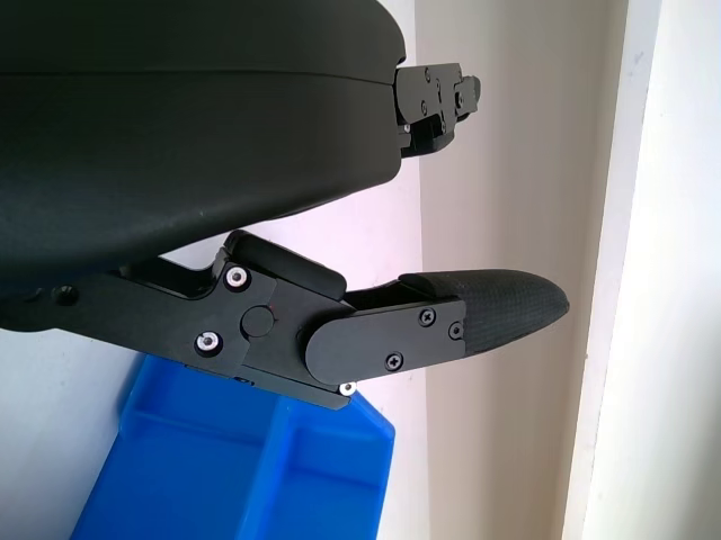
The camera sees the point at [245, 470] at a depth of 0.147 m.
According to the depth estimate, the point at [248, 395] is 0.159 m from the camera.
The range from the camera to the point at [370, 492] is 0.251 m.
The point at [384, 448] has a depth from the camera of 0.261 m.
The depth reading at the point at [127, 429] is 0.161 m.
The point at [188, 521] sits 0.144 m from the camera.
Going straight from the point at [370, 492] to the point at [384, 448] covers 0.025 m.
